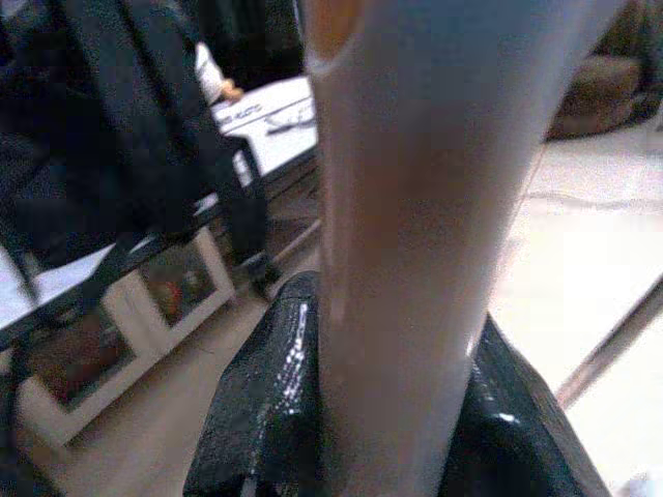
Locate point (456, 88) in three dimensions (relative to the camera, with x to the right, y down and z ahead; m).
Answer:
(0.016, -0.021, 0.055)

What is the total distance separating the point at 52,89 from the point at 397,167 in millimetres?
477

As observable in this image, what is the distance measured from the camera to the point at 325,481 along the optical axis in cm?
6.6

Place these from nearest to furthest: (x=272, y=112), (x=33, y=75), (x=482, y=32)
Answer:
(x=482, y=32) → (x=33, y=75) → (x=272, y=112)

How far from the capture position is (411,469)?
60mm

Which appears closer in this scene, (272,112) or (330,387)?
(330,387)

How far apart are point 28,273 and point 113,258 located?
0.098m

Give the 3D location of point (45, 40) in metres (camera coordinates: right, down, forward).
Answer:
(-0.268, -0.191, 0.392)

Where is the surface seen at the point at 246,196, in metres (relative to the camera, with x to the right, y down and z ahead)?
(-0.109, -0.062, 0.520)

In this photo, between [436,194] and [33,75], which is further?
[33,75]

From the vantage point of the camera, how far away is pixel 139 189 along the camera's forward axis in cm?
45.2

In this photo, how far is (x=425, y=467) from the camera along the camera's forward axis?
6.0cm

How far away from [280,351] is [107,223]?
0.499 meters

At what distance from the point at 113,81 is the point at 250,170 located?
8.22 inches

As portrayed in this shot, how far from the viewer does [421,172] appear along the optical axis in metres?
0.058

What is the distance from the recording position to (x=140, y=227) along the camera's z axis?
1.637ft

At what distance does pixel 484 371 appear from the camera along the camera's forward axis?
0.201ft

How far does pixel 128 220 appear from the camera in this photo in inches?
19.33

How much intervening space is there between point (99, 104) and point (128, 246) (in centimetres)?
16.4

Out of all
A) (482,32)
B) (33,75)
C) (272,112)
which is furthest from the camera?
(272,112)

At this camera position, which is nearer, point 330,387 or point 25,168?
point 330,387

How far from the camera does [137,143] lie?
0.427 meters

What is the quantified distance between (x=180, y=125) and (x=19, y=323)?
0.257 metres
